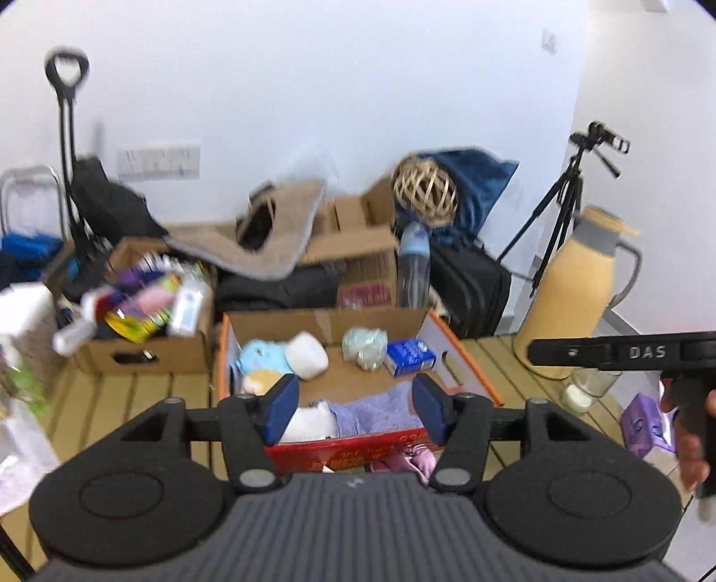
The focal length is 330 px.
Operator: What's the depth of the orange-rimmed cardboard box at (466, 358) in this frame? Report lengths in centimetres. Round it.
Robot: It's about 45 cm away.
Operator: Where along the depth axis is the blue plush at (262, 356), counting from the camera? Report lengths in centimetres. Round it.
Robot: Maybe 43 cm.
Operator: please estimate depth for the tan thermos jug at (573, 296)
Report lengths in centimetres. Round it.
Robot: The tan thermos jug at (573, 296) sits about 46 cm away.
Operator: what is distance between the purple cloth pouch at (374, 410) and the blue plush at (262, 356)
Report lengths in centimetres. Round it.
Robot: I get 16 cm.
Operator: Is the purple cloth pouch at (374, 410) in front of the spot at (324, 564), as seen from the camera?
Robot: No.
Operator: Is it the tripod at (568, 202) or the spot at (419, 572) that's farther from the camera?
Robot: My answer is the tripod at (568, 202).
